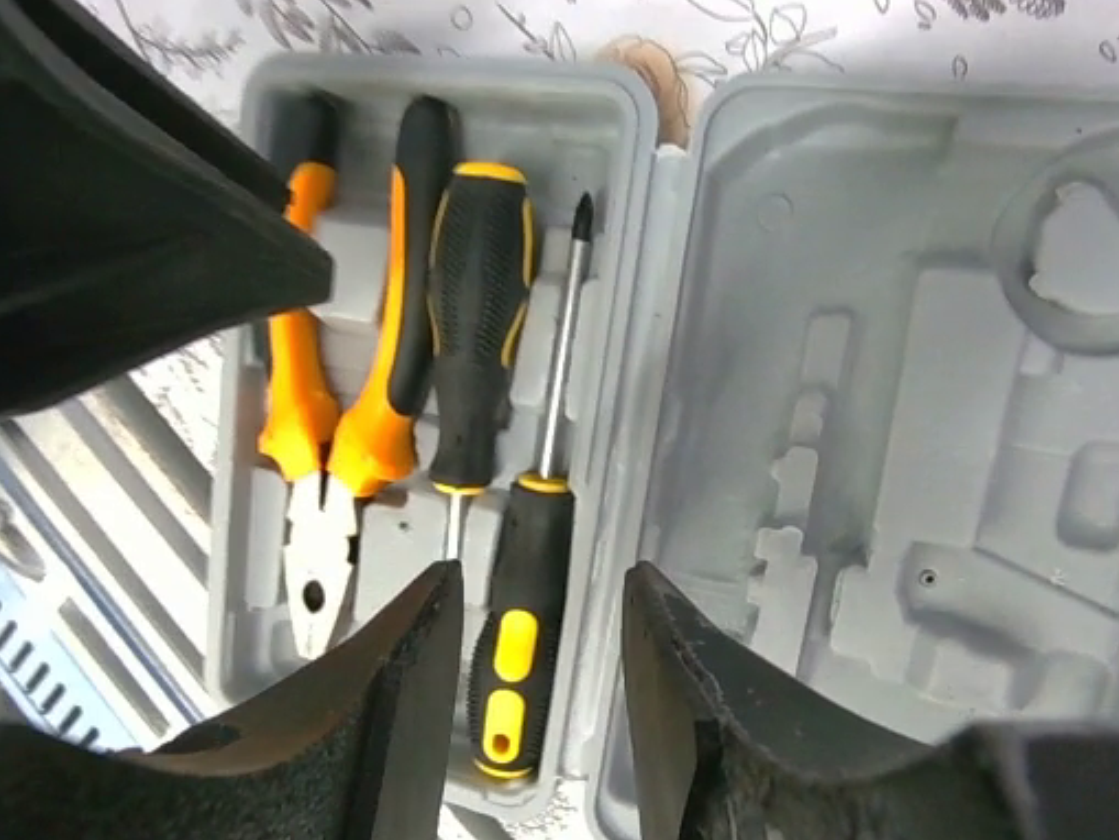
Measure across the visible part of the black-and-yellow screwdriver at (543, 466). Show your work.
Physical size ≈ 15.6 cm
Edge pixels: (498, 777), (583, 196)
Apparent size = √((583 − 498)² + (777 − 196)²) = 587 px
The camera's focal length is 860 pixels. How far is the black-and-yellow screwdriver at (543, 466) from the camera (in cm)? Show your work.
Depth = focal length × physical size ÷ apparent size = 860 × 15.6 ÷ 587 = 22.9 cm
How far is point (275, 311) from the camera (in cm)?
19.3
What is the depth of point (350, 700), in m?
0.085
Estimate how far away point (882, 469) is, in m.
0.200
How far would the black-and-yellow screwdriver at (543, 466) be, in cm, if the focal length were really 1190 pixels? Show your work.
Depth = focal length × physical size ÷ apparent size = 1190 × 15.6 ÷ 587 = 31.6 cm
